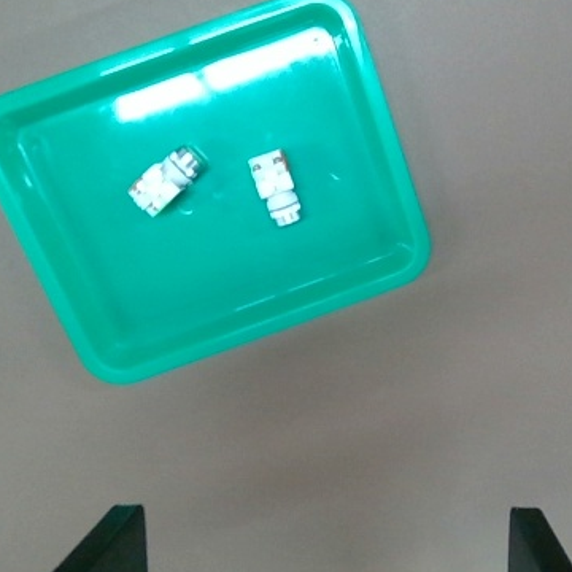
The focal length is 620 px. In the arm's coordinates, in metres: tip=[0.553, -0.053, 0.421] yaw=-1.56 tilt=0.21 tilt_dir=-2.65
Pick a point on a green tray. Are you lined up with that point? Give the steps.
Green tray: pixel (175, 288)
Going straight down, the gripper lands at: (310, 232)
Offset right in the image ≈ -0.128 m
Offset up in the image ≈ -0.047 m
Image right, in the arm's axes = (cos(yaw), sin(yaw)) = (cos(-1.56), sin(-1.56)) = (0.011, -1.000)
Image up, in the arm's axes = (-sin(yaw), cos(yaw)) = (1.000, 0.011)
Move = offset right * image right + offset up * image up = -0.128 * (0.011, -1.000) + (-0.047) * (1.000, 0.011) = (-0.048, 0.127) m
New position = tip + move = (0.553, -0.053) + (-0.048, 0.127) = (0.505, 0.074) m
Distance to move = sqrt((-0.048)^2 + 0.127^2) = 0.136 m
Lined up (within 0.02 m)? 0.136 >= 0.02, so no
